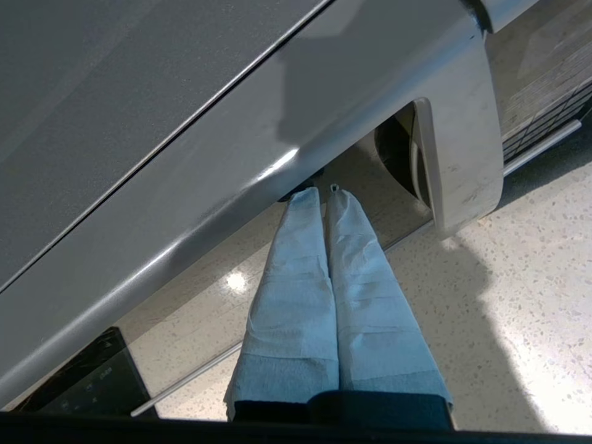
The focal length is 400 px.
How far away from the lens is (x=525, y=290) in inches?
12.60

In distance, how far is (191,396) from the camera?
41.7 centimetres

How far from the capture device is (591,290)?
305 millimetres

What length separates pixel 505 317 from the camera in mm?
323

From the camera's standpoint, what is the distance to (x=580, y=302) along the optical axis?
307 millimetres

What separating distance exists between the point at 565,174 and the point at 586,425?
19.1 cm

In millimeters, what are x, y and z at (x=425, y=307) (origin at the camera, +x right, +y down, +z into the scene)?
(111, 74, 345)

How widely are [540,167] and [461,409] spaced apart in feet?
0.670

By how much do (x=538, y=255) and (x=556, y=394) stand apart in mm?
106

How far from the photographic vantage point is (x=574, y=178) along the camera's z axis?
0.316 meters

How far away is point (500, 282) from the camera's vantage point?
0.327 m

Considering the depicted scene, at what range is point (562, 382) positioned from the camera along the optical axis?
30.6 centimetres

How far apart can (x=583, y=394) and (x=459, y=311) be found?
102mm

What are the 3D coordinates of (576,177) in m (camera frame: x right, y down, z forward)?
(0.220, -0.035, 0.316)
